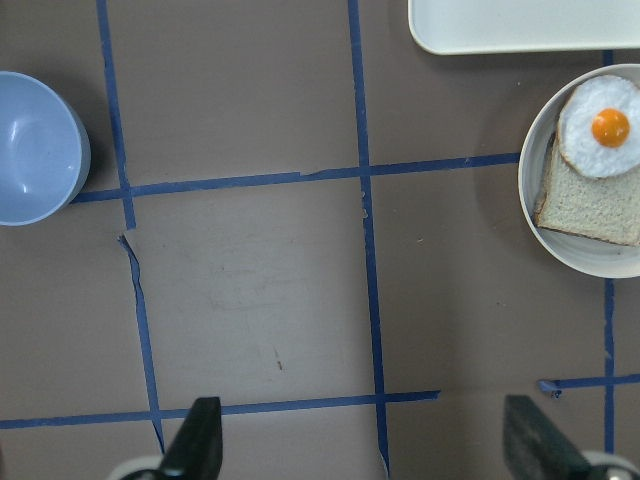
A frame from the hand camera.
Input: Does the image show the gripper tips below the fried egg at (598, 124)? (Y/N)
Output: Y.
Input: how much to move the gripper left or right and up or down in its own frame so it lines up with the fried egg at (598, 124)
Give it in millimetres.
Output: 236 millimetres to the right, 134 millimetres up.
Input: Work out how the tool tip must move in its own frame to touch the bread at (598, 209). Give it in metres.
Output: 0.248 metres to the right, 0.056 metres up, 0.290 metres forward.
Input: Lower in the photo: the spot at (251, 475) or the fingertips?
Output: The spot at (251, 475).
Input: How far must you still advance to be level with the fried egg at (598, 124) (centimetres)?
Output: About 27.9 centimetres.
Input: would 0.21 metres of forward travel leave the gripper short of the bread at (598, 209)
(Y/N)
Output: Y.
